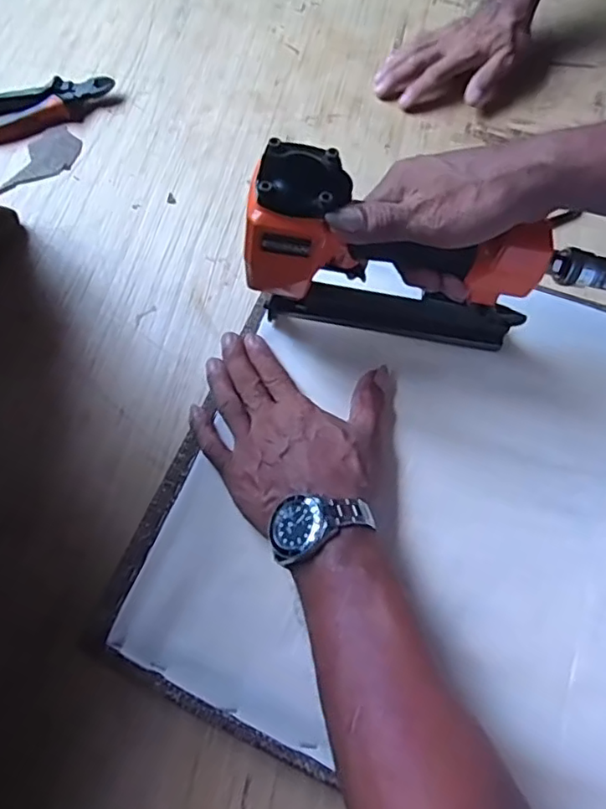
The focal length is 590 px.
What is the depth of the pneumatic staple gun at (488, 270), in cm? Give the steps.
Opposite edges: (245, 212), (548, 268)
Real span ≈ 21.5 cm
Span in the image = √((548 − 245)² + (268 − 212)²) = 308 px
Distance from the camera = focal length × real span / span in the image = 590 × 21.5 / 308 = 41.2 cm
